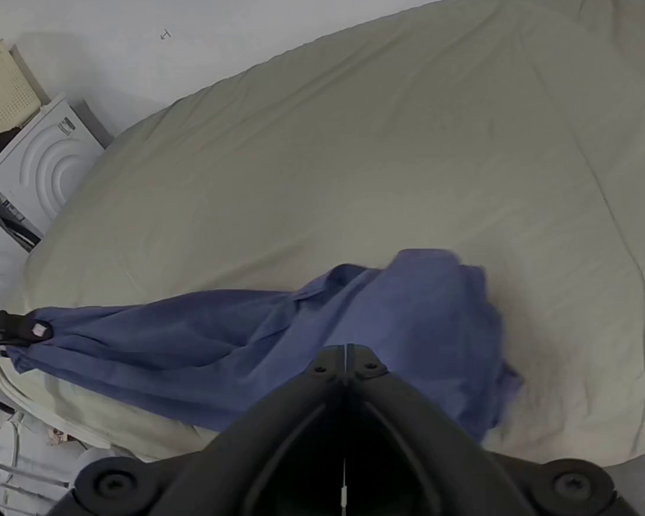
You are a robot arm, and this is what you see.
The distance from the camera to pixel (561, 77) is 0.371 m.
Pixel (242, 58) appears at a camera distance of 1.124 m.
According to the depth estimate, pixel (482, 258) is 0.296 m from the camera.
